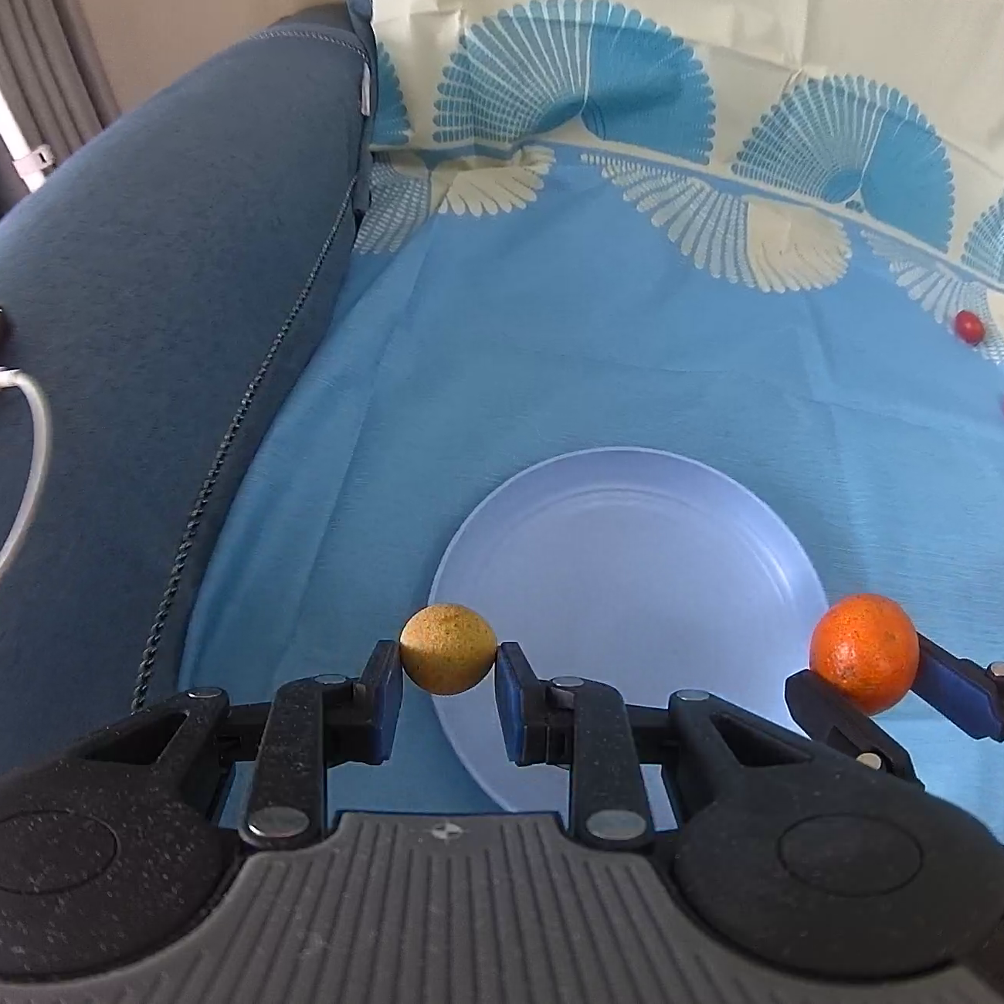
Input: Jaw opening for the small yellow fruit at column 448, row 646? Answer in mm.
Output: 23 millimeters
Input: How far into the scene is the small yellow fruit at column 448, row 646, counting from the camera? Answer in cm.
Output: 13.2 centimeters
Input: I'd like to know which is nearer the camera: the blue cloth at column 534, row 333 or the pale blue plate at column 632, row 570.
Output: the pale blue plate
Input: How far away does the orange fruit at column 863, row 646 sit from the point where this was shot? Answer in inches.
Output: 5.3 inches
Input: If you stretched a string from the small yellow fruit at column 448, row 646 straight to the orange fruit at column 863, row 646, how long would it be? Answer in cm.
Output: 12.2 centimeters
